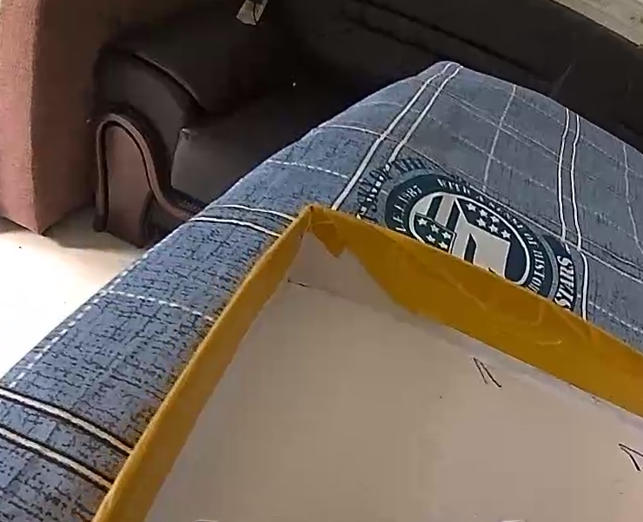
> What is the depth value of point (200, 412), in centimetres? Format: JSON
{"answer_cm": 17.6}
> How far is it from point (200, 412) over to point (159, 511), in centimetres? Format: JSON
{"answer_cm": 3.9}
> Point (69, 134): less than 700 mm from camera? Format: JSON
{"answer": false}
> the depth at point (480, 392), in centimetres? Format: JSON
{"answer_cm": 22.9}
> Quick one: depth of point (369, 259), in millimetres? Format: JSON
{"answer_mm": 243}
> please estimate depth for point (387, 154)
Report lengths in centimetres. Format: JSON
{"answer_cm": 36.7}
